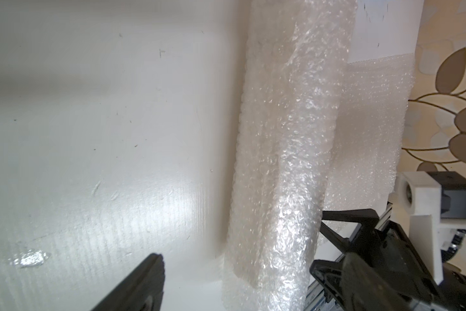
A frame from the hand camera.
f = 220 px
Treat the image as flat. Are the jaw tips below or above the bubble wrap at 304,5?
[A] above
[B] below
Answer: [B]
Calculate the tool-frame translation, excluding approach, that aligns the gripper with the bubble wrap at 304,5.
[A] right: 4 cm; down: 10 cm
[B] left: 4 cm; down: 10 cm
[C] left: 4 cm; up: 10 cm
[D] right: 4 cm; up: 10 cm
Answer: [D]
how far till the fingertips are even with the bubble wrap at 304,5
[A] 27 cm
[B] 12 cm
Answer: [B]
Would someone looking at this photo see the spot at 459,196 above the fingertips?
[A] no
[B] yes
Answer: [B]
